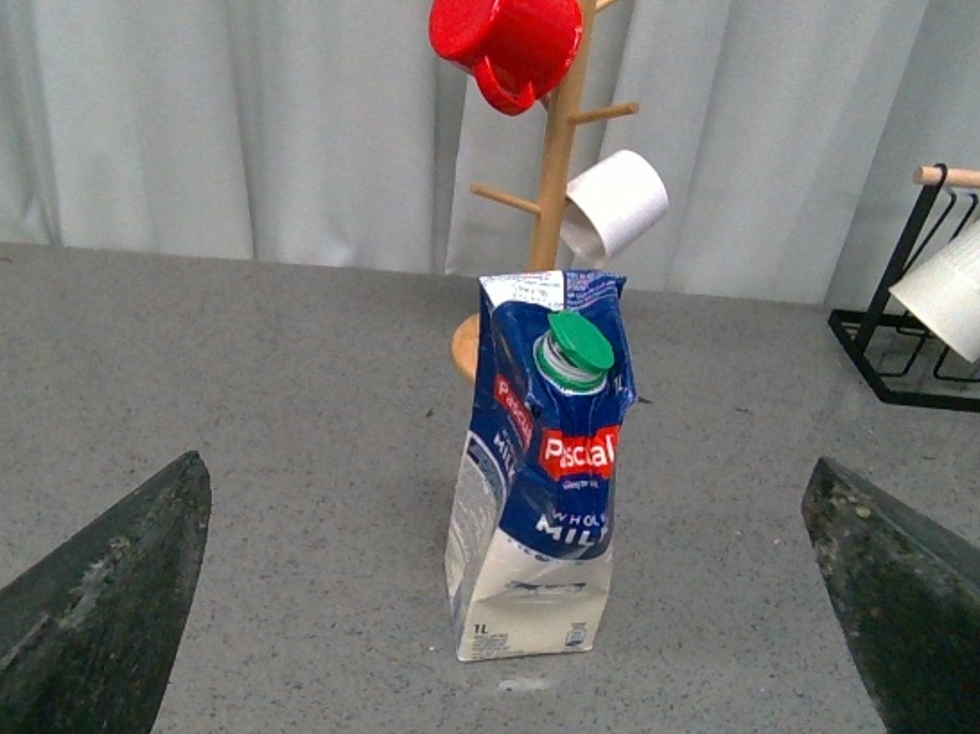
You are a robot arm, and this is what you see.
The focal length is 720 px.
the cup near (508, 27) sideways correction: 0.034 m right.
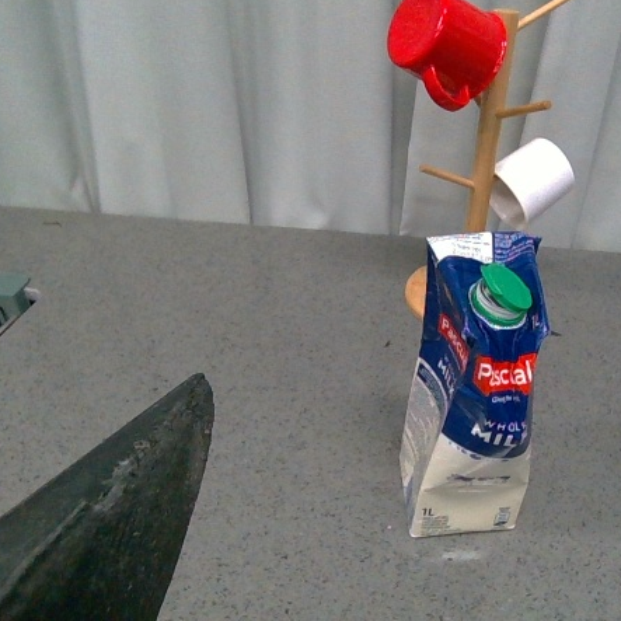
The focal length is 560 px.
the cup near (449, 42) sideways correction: 0.034 m right.
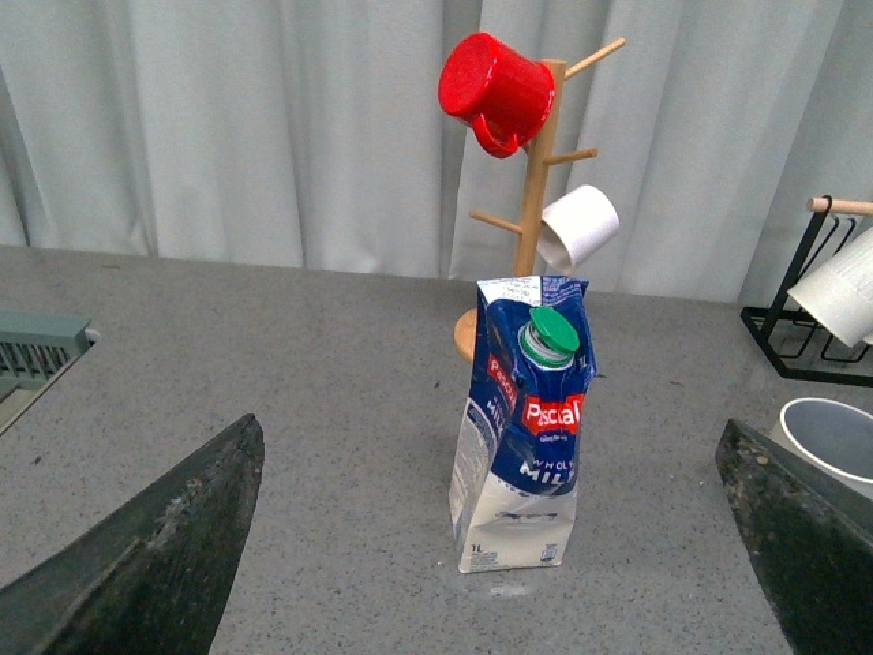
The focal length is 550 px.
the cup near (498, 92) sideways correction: 0.038 m right.
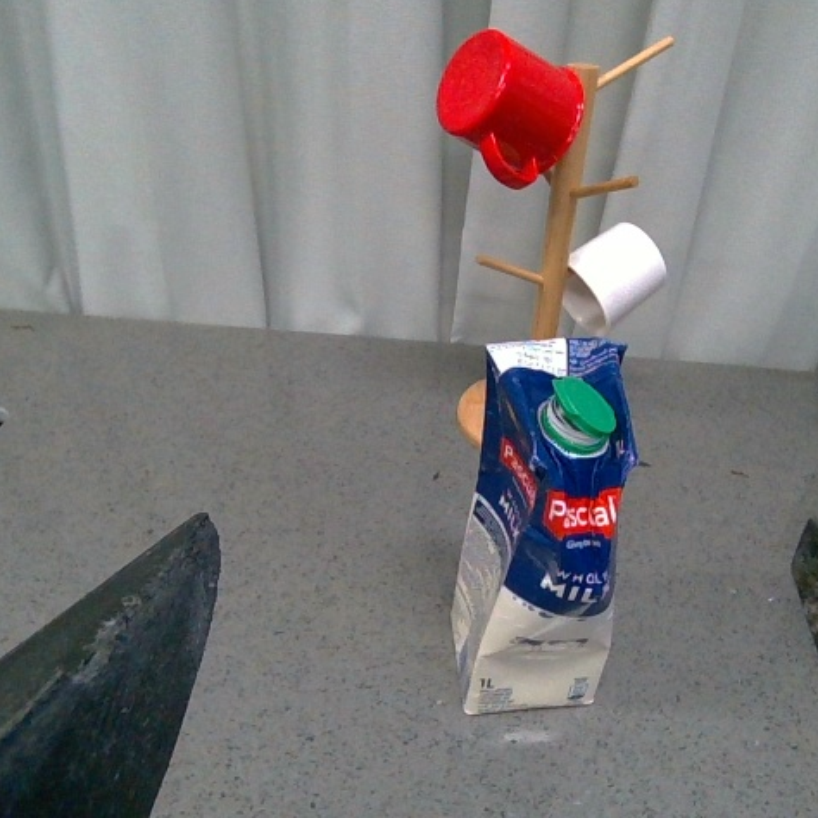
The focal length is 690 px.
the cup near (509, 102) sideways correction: 0.034 m right.
